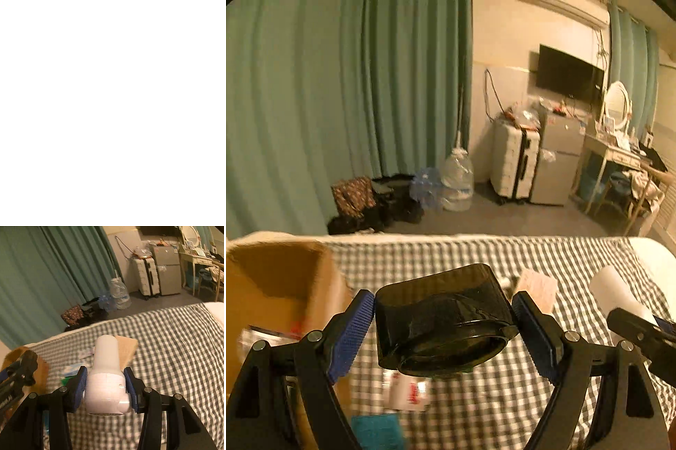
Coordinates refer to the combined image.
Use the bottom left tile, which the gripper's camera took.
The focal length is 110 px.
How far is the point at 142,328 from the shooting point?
0.324m

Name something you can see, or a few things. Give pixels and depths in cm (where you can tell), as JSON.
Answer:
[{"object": "white bottle", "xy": [106, 378], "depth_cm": 9.1}, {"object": "tan flat box", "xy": [126, 349], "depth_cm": 29.5}, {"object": "checked cloth", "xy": [183, 346], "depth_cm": 24.5}, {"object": "cardboard box", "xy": [19, 353]}]

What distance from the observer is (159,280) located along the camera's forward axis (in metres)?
1.280

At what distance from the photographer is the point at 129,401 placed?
0.079 meters

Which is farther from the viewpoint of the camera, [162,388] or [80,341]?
[80,341]

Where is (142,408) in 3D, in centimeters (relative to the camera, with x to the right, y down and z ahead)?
(2.3, 5.1, 6.3)

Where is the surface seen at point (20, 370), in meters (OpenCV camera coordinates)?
(-0.149, 0.053, 0.118)

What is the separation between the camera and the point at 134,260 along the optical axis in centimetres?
115.6

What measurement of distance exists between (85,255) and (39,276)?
2.844 ft

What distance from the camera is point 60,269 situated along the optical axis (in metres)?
1.386

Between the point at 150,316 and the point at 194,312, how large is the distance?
0.616 feet

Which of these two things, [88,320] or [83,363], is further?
[88,320]

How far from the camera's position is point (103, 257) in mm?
1414

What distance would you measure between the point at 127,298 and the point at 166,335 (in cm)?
130.0

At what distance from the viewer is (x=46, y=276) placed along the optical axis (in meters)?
1.088

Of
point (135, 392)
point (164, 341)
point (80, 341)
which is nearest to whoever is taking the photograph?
point (135, 392)

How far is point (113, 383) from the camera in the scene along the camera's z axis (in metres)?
0.088

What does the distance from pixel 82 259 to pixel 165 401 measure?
1997 millimetres
